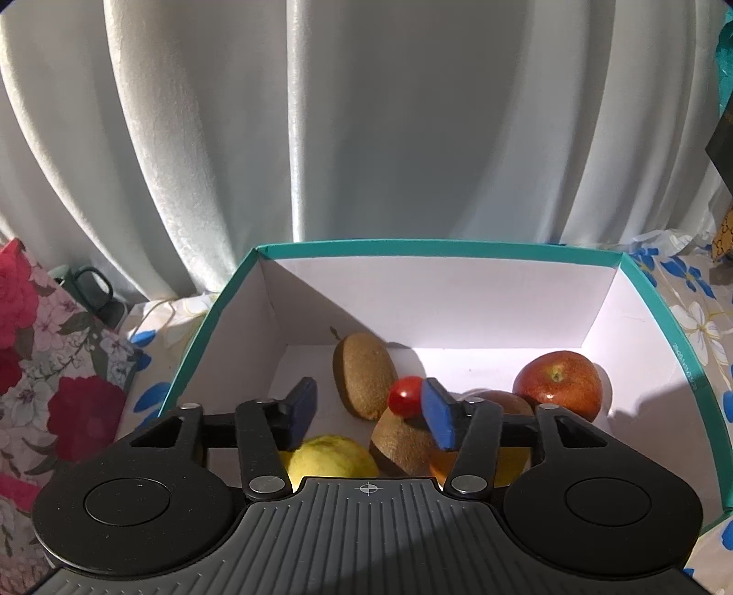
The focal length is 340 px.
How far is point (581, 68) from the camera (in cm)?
24.2
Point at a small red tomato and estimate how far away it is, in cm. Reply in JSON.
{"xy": [403, 401], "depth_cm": 20.1}
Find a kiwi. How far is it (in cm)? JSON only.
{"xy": [365, 375], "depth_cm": 23.8}
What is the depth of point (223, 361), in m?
0.201
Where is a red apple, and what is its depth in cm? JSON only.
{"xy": [563, 379], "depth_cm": 19.9}
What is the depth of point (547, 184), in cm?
34.7
